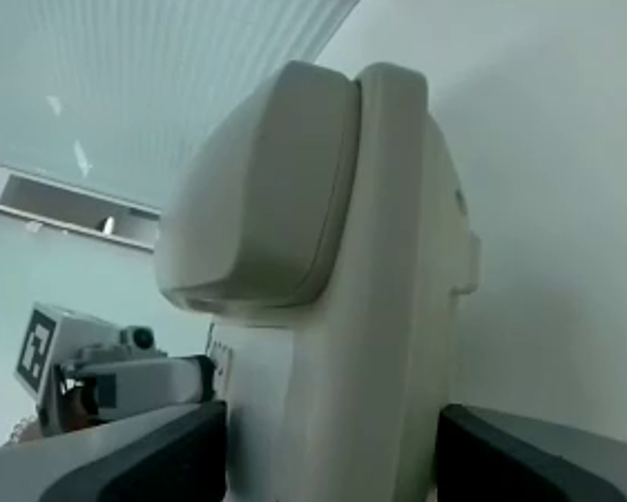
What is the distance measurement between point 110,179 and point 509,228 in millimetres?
1145

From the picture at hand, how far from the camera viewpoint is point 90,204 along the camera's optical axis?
190.2 cm

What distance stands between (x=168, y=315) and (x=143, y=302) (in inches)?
6.70

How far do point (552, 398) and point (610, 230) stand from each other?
0.063m

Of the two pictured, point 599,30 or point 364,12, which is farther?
point 364,12

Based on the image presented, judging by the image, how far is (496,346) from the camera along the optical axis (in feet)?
0.422

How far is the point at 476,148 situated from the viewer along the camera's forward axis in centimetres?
15.9

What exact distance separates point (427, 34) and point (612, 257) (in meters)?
0.205

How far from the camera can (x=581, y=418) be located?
90 mm

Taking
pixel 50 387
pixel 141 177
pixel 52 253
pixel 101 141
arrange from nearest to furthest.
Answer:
pixel 50 387 < pixel 101 141 < pixel 141 177 < pixel 52 253

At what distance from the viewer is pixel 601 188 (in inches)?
3.84

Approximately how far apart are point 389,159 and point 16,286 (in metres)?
2.329

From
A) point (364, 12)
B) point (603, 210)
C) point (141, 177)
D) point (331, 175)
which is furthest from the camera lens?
point (141, 177)

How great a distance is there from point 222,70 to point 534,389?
0.629 meters

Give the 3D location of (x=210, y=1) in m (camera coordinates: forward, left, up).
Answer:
(0.419, 0.156, 0.369)

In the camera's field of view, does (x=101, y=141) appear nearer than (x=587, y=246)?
No

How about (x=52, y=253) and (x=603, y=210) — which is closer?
(x=603, y=210)

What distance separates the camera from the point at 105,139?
78.2 cm

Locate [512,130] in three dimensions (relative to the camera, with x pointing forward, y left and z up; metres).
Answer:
(0.139, -0.094, 0.057)

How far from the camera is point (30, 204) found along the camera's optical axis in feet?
5.647

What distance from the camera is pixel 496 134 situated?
14.8 centimetres

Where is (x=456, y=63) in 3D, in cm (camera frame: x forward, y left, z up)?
(18.2, -8.8, 11.7)

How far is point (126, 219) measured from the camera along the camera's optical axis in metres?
1.977
